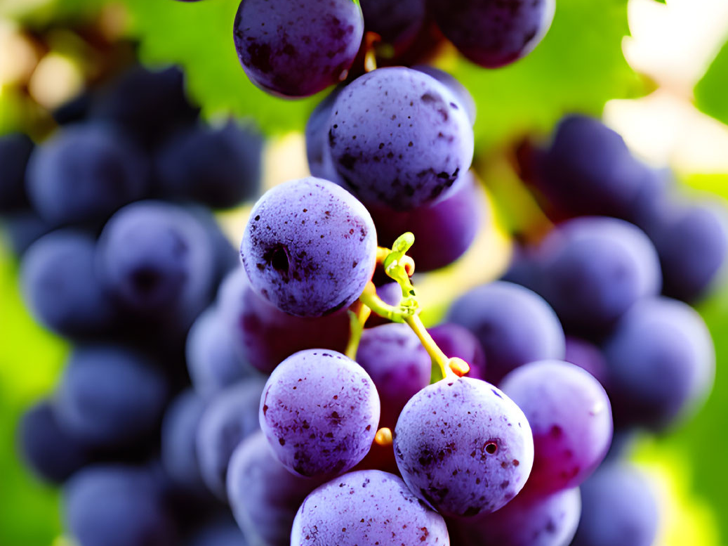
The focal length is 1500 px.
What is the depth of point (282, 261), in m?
0.16
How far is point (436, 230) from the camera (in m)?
0.20
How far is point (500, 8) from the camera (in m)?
0.19
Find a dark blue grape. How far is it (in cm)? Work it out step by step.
Pixel: (399, 138)
Opposite edges: (335, 100), (461, 176)
Size in pixels = sqrt((461 - 335)^2 + (176 - 100)^2) = 147 px
Physical size ≈ 1.7 cm
Distance = focal length * physical size / size in pixels = 1500 * 1.7 / 147 = 17.3 cm
